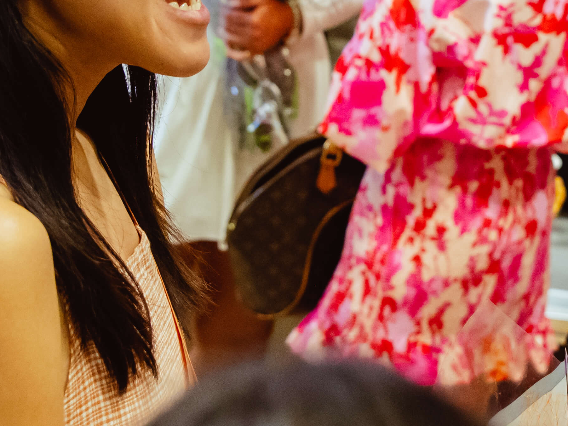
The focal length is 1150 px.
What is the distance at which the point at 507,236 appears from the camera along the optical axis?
8.64ft

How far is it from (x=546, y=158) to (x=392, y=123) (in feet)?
1.40

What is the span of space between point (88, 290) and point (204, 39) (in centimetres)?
35

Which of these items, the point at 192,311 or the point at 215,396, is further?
the point at 192,311

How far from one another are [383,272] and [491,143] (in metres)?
0.40

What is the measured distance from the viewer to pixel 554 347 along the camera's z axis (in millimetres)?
2514

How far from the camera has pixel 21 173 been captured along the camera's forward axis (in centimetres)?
113

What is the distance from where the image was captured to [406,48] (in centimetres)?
250

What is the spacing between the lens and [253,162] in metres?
2.89

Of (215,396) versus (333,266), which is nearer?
(215,396)

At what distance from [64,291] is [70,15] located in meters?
0.30

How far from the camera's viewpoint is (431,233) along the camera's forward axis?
2609mm

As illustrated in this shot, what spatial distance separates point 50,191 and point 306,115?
180 cm

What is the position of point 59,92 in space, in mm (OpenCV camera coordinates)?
(-225, -124, 1217)

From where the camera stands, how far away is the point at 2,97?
3.77 feet

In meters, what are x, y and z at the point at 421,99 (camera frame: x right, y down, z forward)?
(0.30, -0.25, 2.50)

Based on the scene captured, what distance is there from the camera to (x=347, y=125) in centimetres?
252

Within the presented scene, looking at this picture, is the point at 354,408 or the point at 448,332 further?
the point at 448,332

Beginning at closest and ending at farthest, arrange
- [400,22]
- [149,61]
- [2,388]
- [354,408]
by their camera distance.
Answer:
[354,408] < [2,388] < [149,61] < [400,22]

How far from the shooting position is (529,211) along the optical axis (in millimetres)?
2665

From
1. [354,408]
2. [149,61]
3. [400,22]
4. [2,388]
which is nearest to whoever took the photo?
[354,408]

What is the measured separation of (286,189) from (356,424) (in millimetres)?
2161

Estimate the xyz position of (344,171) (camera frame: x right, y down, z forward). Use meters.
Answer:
(0.14, -0.10, 2.67)
